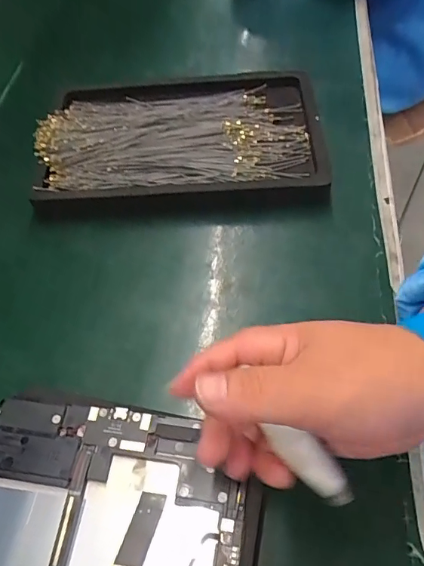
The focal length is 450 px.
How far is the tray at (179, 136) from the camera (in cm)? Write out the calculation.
Opposite edges: (33, 143), (322, 128)
Physical span ≈ 26.6 cm
Span in the image = sqrt((322 - 33)^2 + (143 - 128)^2) = 289 px
Depth = focal length * physical span / span in the image = 450 * 26.6 / 289 = 41.4 cm
